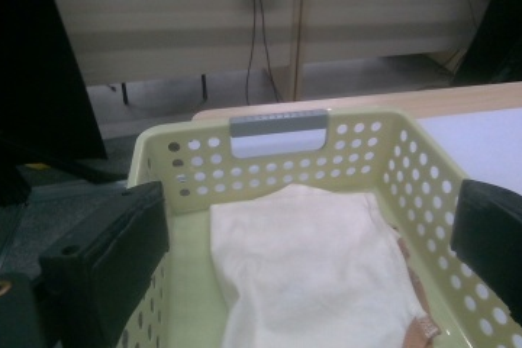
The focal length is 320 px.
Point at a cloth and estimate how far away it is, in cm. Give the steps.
Pixel: (311, 261)
Opposite edges: (215, 266), (409, 266)
Apparent size = 409 - 215 = 194 px
Physical size: about 13.6 cm
Distance from the camera = focal length * physical size / apparent size = 320 * 13.6 / 194 = 22.4 cm
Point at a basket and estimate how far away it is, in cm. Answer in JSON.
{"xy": [260, 154], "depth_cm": 26.2}
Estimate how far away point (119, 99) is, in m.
1.564
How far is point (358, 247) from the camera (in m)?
0.235
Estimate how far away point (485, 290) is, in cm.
18.8
